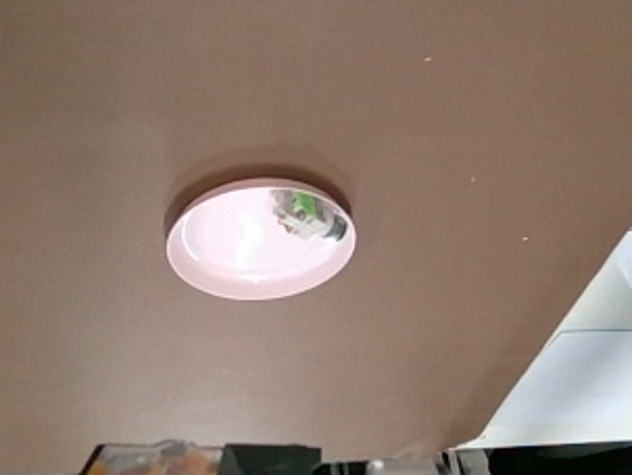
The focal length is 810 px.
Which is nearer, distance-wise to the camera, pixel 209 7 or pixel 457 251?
pixel 209 7

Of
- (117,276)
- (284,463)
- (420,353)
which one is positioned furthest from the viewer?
(420,353)

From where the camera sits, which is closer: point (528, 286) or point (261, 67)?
point (261, 67)

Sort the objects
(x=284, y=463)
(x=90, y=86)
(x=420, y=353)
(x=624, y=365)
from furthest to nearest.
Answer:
1. (x=624, y=365)
2. (x=420, y=353)
3. (x=90, y=86)
4. (x=284, y=463)

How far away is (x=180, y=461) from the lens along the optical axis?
0.146m

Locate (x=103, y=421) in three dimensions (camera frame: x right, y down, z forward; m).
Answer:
(-0.292, 0.253, 1.107)

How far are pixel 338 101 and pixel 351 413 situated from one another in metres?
0.633

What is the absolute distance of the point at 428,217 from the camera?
2.656 feet

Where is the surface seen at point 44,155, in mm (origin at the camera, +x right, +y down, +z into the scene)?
(-226, -69, 674)

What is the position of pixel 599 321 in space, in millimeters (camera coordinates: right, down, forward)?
(368, 110, 1047)

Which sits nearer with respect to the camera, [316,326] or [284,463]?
[284,463]

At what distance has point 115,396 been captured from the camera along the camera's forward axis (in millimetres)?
1046

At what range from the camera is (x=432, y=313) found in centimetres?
97.0

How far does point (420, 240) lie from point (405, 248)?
19 mm

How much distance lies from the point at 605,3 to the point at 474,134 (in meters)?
0.158

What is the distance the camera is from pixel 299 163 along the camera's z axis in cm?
72.2

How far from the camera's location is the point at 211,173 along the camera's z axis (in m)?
0.718

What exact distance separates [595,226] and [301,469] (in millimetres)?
778

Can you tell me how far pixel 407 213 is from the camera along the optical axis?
31.47 inches

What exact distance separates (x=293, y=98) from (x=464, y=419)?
75.7 centimetres

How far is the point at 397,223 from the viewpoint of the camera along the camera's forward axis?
0.813 metres

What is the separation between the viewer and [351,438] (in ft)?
4.107

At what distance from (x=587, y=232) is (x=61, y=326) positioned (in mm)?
582
